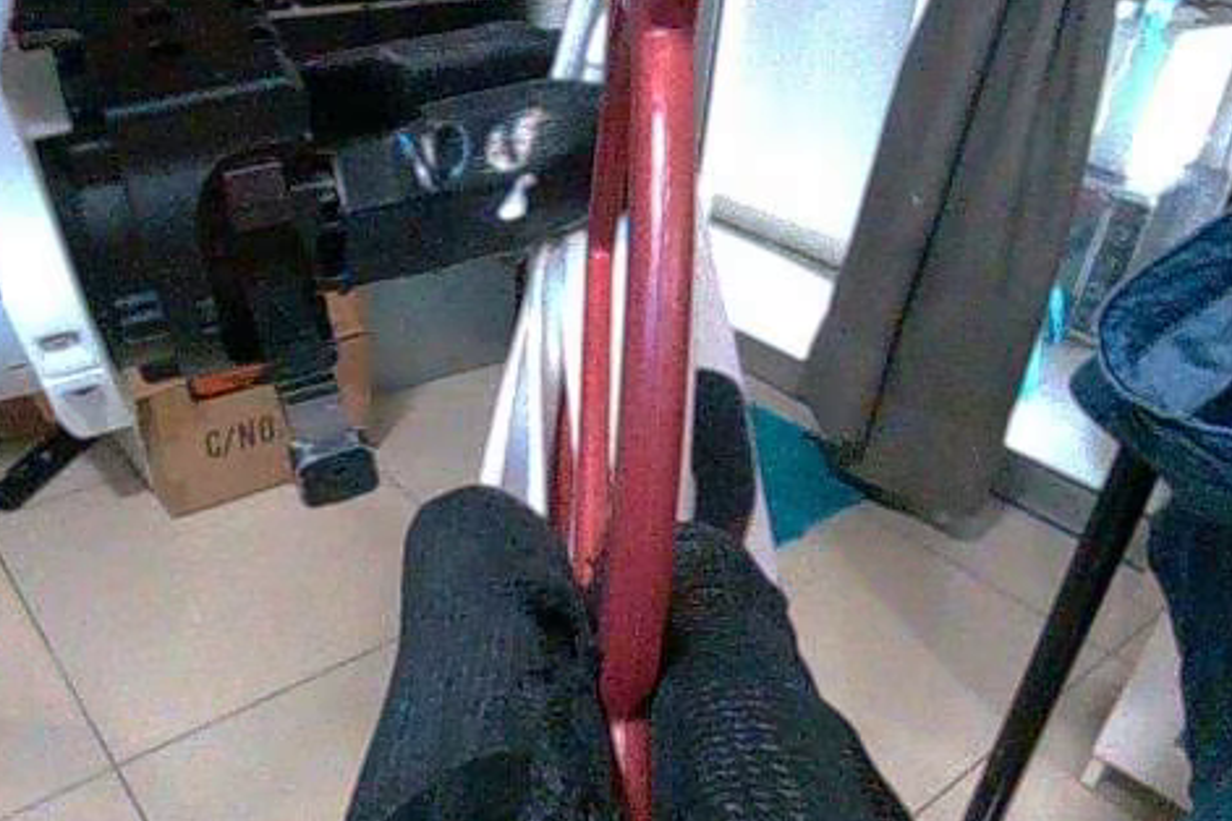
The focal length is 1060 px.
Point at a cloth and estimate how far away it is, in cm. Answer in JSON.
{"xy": [961, 234], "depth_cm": 121.8}
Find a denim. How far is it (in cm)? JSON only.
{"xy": [1217, 369], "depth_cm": 50.3}
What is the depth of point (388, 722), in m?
0.069
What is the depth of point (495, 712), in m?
0.065
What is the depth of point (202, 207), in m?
0.151
